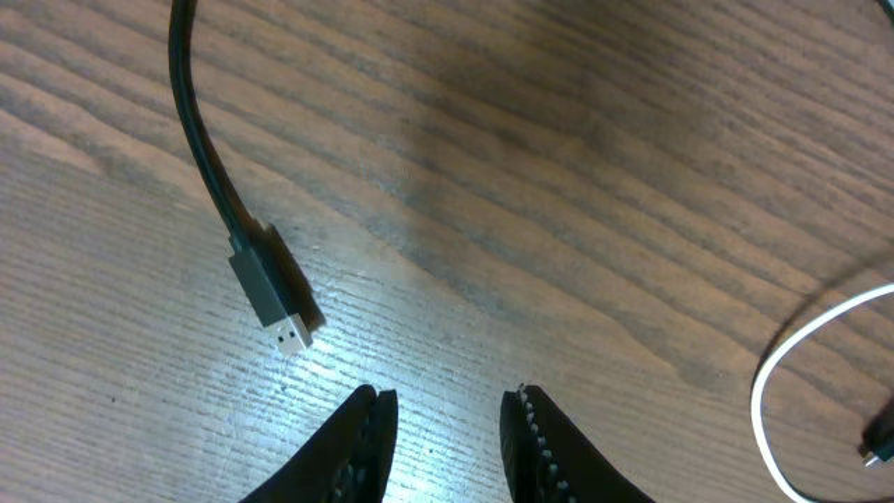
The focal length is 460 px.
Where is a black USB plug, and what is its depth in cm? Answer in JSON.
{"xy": [266, 267], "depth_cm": 15.3}
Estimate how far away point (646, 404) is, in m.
0.17
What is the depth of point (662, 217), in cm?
16.4
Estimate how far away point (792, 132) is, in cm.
16.0
